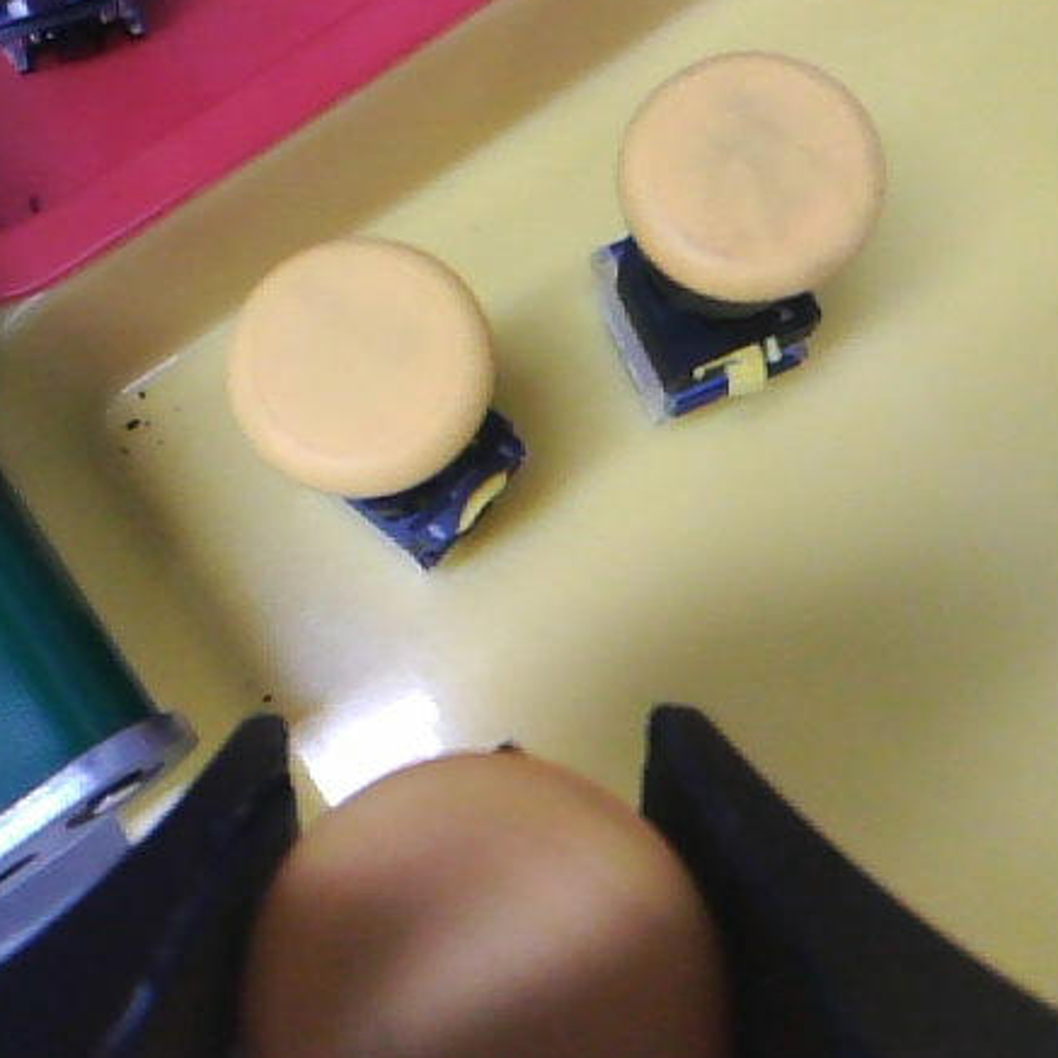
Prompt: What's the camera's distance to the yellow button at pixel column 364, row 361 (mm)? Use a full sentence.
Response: The yellow button at pixel column 364, row 361 has a depth from the camera of 170 mm.

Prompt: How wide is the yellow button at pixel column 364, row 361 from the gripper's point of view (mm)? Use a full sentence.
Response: The breadth of the yellow button at pixel column 364, row 361 is about 38 mm.

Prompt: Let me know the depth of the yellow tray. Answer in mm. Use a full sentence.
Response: The distance between the lens and the yellow tray is 236 mm.

